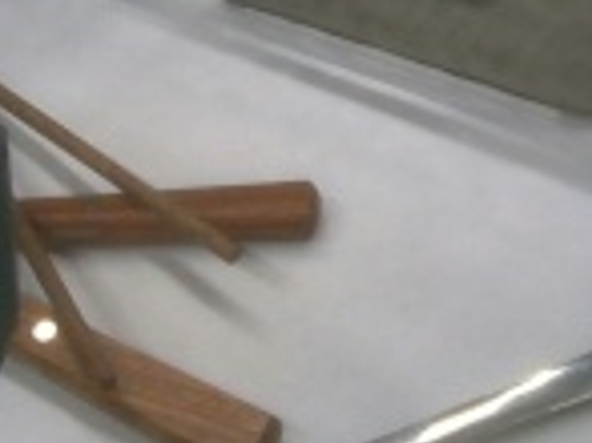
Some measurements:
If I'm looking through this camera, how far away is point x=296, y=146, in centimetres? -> 26.3 centimetres.
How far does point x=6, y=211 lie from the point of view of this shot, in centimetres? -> 9.4 centimetres.
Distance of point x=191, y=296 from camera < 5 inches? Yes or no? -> No.
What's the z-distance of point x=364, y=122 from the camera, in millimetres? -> 267 millimetres.
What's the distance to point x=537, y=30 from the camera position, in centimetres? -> 24.1 centimetres.
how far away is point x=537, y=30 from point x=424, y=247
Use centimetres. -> 6.8 centimetres.
